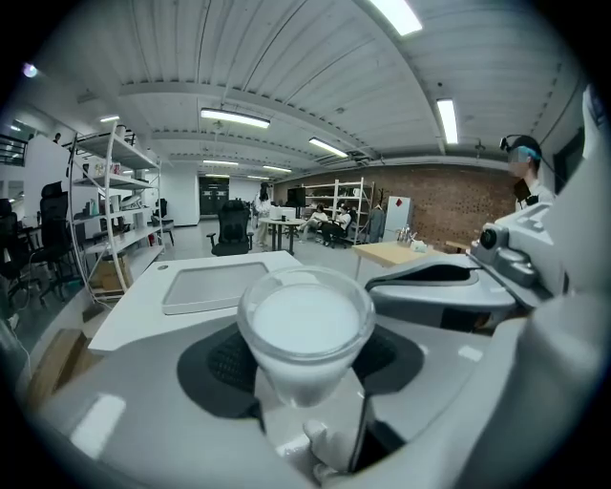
which nearer the surface at [221, 147] or the surface at [248, 125] ... The surface at [248, 125].
which nearer the surface at [211, 147] or the surface at [365, 128] ... The surface at [365, 128].
which nearer the surface at [289, 152] or the surface at [365, 139] ... The surface at [365, 139].
lens-to-surface at [247, 182] distance ... 15.3 feet.
the surface at [248, 125] to the surface at [365, 128] dist ... 6.6 feet.
